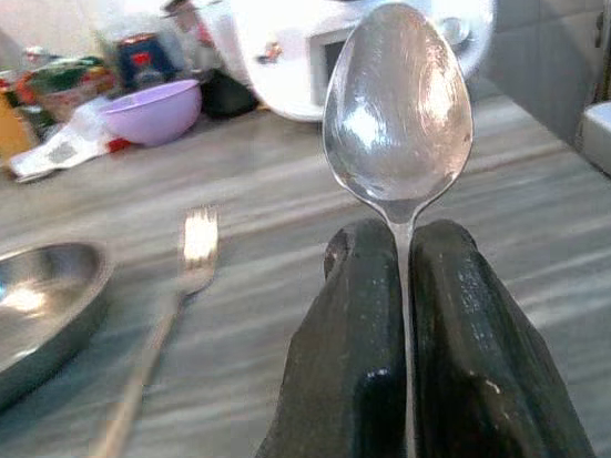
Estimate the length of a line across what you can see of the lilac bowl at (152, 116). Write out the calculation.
Real span: about 12.7 cm
Edge pixels: (109, 129), (201, 103)
Span in the image = sqrt((201 - 109)^2 + (129 - 103)^2) = 96 px
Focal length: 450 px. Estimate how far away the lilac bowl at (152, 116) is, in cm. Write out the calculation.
Depth = focal length * real span / span in the image = 450 * 12.7 / 96 = 59.5 cm
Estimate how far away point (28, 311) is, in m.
0.281
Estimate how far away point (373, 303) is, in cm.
6.7
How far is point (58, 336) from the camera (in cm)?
22.1
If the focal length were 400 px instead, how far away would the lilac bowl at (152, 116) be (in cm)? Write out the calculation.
Depth = focal length * real span / span in the image = 400 * 12.7 / 96 = 52.9 cm
